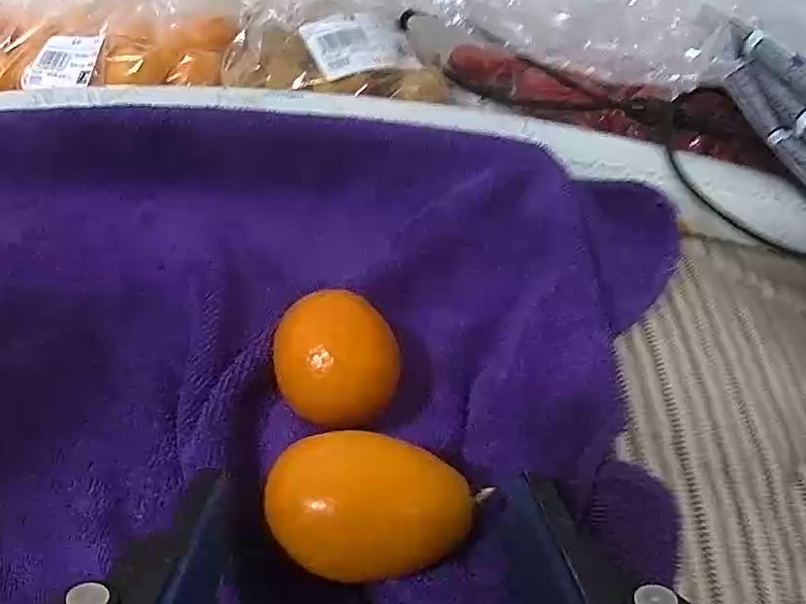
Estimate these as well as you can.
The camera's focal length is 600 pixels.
If only the left half of the picture were blacked out, would the towel @ [59, 294] be mostly blacked out too?
a: no b: yes
-> b
Suppose the image is cut in two down the middle and only the left piece is saved. Is the part of the towel @ [59, 294] in the saved piece?
a: yes b: no
-> a
